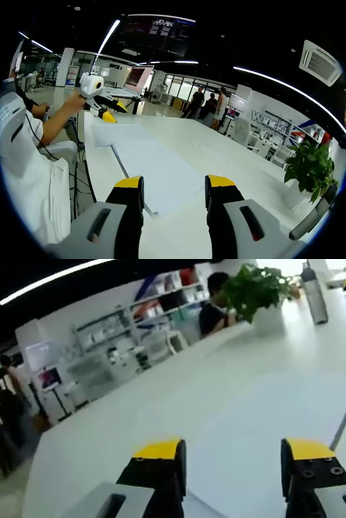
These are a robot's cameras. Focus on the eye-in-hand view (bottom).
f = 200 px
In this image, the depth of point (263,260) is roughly 460.4 centimeters.
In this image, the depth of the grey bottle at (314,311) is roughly 60.4 centimeters.
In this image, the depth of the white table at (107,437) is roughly 56.1 centimeters.
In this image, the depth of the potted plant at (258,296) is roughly 69.8 centimeters.
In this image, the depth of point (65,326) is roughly 447.2 centimeters.
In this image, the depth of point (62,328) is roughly 444.1 centimeters.
